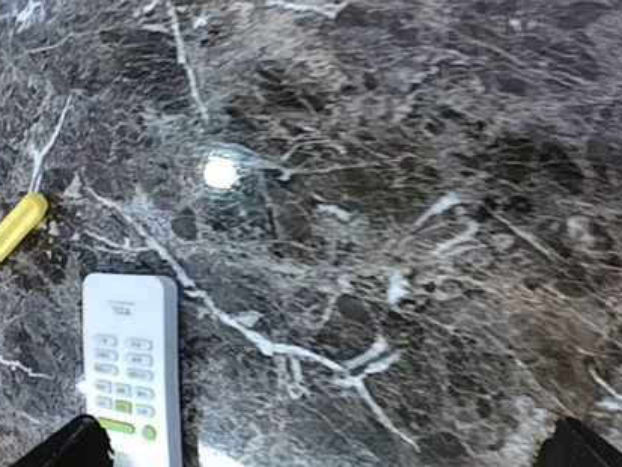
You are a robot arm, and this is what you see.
- Nudging the white remote control sideways with fingers on its right side in the camera's view: away from the gripper or toward the gripper?
- Away from the gripper.
- Between saying the yellow handle is on the photo's right and saying it is on the photo's left, which is accurate, the first or the second?
- The second.
- To decrease the gap between the yellow handle and the white remote control by moving only the yellow handle, do I sweep it right or left in the image?
- Right.
